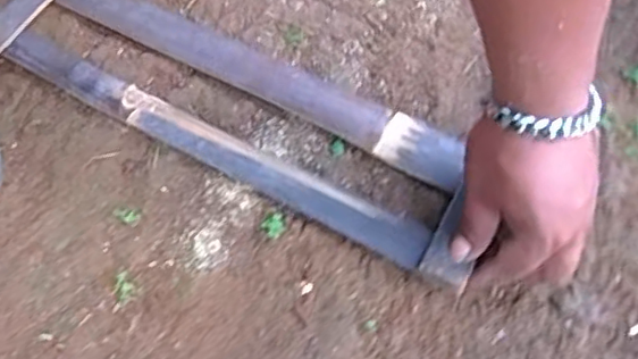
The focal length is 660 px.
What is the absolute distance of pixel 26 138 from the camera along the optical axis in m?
0.524

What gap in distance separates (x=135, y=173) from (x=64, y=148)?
0.065 m

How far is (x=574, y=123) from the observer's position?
39.1 centimetres

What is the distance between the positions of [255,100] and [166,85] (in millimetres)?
80

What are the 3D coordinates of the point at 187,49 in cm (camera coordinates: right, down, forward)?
(-11.5, -11.3, 55.1)

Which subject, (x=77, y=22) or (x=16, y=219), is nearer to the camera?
(x=16, y=219)

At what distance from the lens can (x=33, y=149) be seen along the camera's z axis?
20.48 inches

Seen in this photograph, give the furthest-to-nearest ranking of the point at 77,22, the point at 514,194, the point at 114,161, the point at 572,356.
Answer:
the point at 77,22 > the point at 114,161 > the point at 572,356 > the point at 514,194

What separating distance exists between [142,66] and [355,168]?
8.07 inches

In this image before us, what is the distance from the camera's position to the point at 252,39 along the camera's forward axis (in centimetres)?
57.1

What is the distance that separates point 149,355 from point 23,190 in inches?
6.62

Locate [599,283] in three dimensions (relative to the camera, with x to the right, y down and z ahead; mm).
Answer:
(190, 68, 489)

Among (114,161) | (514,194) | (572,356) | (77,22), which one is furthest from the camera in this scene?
(77,22)

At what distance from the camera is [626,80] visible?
1.879 ft

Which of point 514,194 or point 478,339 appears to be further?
point 478,339

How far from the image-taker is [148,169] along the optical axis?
0.518m

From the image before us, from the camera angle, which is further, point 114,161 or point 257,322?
point 114,161

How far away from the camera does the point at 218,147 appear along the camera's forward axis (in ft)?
1.666

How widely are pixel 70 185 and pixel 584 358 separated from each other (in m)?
0.386

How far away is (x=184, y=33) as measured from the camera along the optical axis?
1.813 feet

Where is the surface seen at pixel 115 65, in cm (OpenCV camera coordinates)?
(-18.0, -10.1, 55.6)

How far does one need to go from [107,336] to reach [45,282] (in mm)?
63

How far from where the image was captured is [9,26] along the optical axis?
0.549 m
